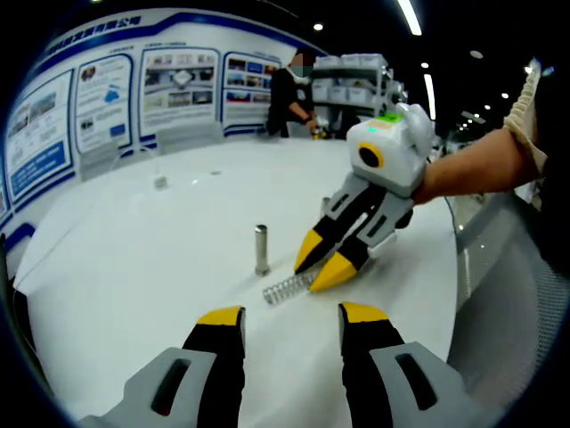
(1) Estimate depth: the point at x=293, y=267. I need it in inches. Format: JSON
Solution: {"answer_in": 8.2}
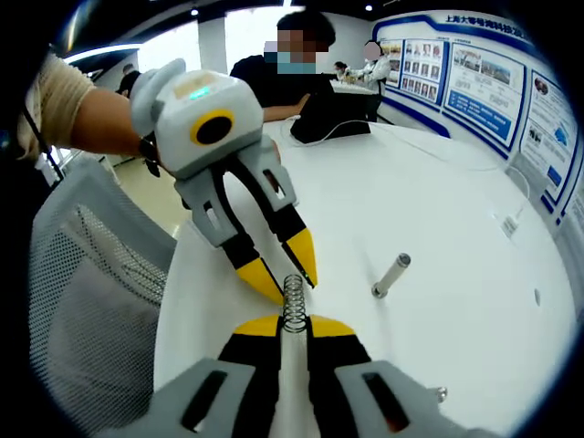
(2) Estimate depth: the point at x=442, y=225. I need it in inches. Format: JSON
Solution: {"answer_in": 9.0}
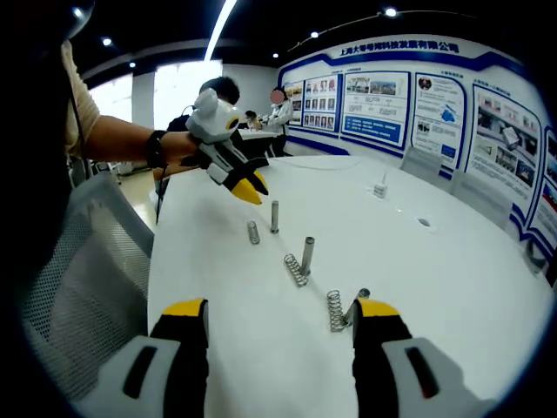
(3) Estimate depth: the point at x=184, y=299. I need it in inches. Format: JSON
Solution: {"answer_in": 7.4}
